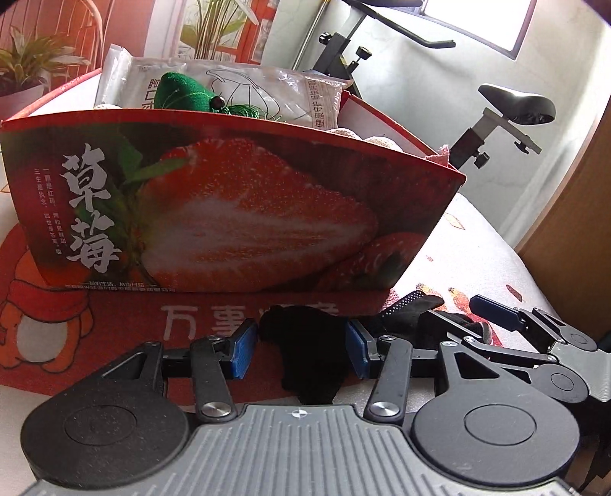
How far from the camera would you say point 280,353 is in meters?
0.182

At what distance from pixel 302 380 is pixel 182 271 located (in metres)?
0.104

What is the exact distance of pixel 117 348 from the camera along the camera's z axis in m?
0.149

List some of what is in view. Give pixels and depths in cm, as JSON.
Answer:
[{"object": "red mat", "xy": [113, 317], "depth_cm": 16.3}, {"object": "strawberry box", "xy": [236, 206], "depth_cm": 15.4}]

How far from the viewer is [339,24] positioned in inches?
39.76

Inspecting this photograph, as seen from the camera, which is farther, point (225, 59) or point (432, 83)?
point (432, 83)

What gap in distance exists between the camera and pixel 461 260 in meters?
0.357

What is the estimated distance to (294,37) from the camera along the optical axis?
1075mm

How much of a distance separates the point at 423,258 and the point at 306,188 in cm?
23.1

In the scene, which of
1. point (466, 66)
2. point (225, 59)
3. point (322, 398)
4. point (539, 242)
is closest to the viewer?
point (322, 398)

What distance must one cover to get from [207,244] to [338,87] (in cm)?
23.6

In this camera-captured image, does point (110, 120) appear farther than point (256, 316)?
No

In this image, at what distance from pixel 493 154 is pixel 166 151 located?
114.3 cm

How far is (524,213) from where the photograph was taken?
63.9cm

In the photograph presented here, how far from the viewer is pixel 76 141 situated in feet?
0.320

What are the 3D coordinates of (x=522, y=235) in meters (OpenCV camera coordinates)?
(0.585, -0.059, 0.583)

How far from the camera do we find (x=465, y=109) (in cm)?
84.2

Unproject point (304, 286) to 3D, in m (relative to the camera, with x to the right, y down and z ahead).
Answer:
(0.003, 0.023, 0.225)
